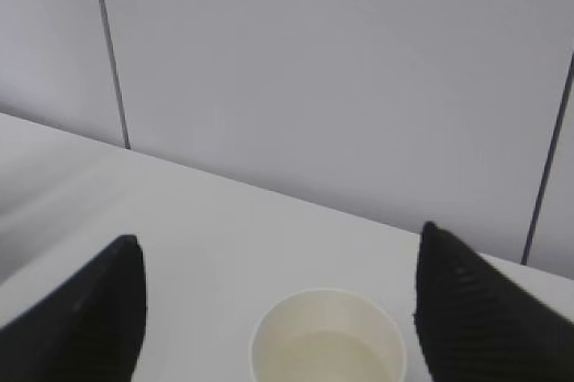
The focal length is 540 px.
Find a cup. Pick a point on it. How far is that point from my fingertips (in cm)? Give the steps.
Where the fingertips would meet: pixel (280, 262), depth ≈ 12.1 cm
Cup: pixel (328, 350), depth ≈ 28.7 cm
Ahead = object depth - fingertip depth = 28.7 - 12.1 = 16.6 cm
Right of the fingertips ≈ 2.4 cm
Down from the fingertips ≈ 8.1 cm
Total distance = sqrt(ahead^2 + right^2 + down^2) = sqrt(16.6^2 + 2.4^2 + 8.1^2) = 18.6 cm
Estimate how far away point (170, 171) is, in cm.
53.4
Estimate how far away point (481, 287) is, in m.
0.091
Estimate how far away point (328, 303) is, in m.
0.272
